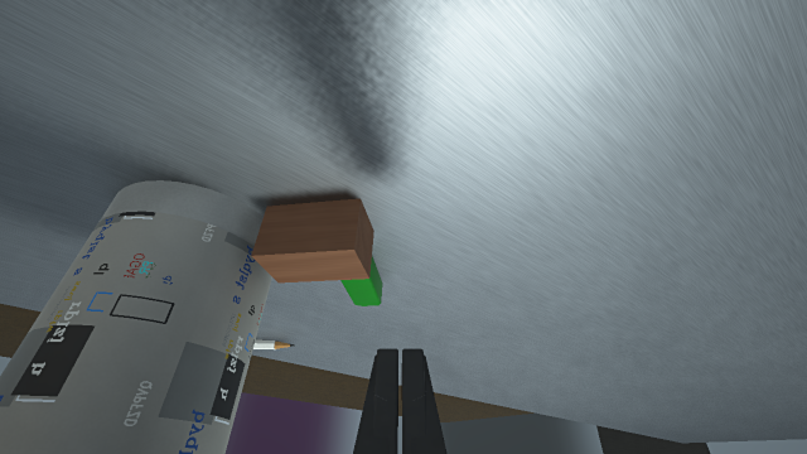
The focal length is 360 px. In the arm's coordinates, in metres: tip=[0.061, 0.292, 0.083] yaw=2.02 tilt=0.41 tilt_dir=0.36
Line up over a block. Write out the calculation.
Block: pixel (315, 241)
Spot straight below the gripper: (406, 197)
Gap right in the picture ≈ -0.033 m
Gap up in the picture ≈ -0.004 m
Picture right, in the arm's axes = (cos(yaw), sin(yaw)) = (cos(2.02), sin(2.02)) = (-0.434, 0.901)
Picture up, in the arm's axes = (-sin(yaw), cos(yaw)) = (-0.901, -0.434)
Move = gap right × picture right + gap up × picture up = -0.033 × (-0.434, 0.901) + (-0.004) × (-0.901, -0.434) = (0.018, -0.028) m
Target = tip + move = (0.061, 0.292) + (0.018, -0.028) = (0.079, 0.264) m
Length of the move = √(0.018² + (-0.028)²) = 0.033 m
Lined up already (within 0.02 m)? 0.033 ≥ 0.02, so no
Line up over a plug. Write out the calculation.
Plug: pixel (366, 289)
Spot straight below the gripper: (406, 197)
Gap right in the picture ≈ -0.019 m
Gap up in the picture ≈ -0.055 m
Picture right, in the arm's axes = (cos(yaw), sin(yaw)) = (cos(2.02), sin(2.02)) = (-0.434, 0.901)
Picture up, in the arm's axes = (-sin(yaw), cos(yaw)) = (-0.901, -0.434)
Move = gap right × picture right + gap up × picture up = -0.019 × (-0.434, 0.901) + (-0.055) × (-0.901, -0.434) = (0.058, 0.007) m
Target = tip + move = (0.061, 0.292) + (0.058, 0.007) = (0.119, 0.299) m
Length of the move = √(0.058² + 0.007²) = 0.058 m
Lined up already (within 0.02 m)? 0.058 ≥ 0.02, so no
